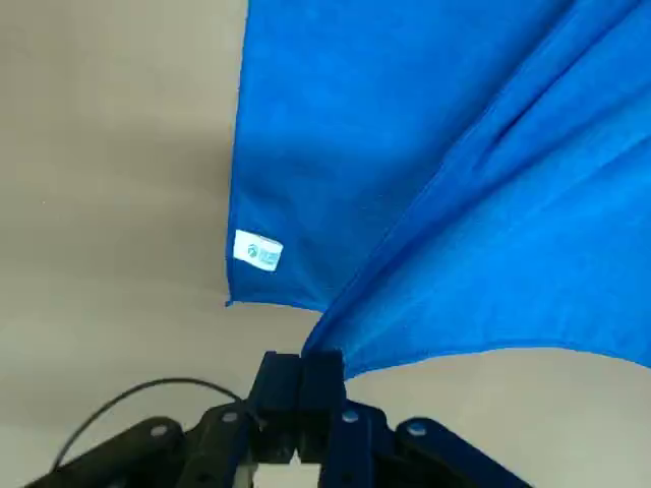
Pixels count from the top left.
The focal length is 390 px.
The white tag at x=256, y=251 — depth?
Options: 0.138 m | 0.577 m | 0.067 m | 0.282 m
0.282 m

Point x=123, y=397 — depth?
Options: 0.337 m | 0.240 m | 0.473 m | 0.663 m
0.337 m

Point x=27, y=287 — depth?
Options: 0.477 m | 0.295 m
0.295 m

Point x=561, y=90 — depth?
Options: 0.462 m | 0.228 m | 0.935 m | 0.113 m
0.228 m

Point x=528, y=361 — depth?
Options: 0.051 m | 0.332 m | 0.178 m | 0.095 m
0.332 m

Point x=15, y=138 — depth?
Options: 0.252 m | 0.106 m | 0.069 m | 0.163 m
0.252 m

